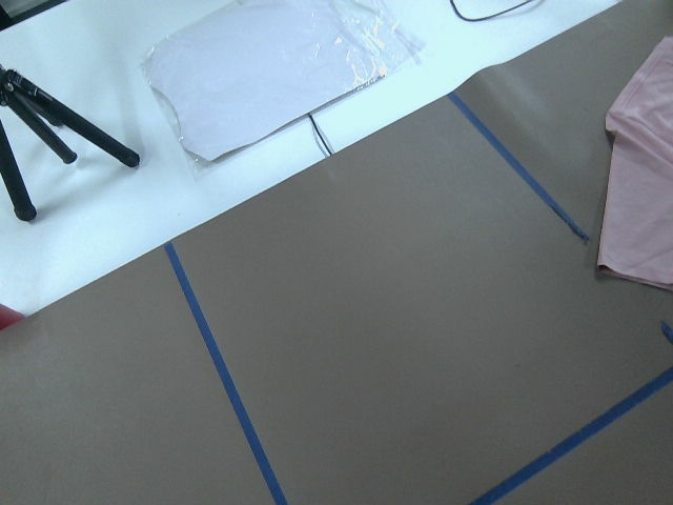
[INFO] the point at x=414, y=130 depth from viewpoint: 62 cm
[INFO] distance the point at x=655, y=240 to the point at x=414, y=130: 30 cm
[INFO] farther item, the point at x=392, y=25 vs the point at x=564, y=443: the point at x=392, y=25
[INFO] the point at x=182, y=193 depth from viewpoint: 74 cm
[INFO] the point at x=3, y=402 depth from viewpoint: 52 cm
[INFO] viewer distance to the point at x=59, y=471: 49 cm
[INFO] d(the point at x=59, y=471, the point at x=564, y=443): 49 cm
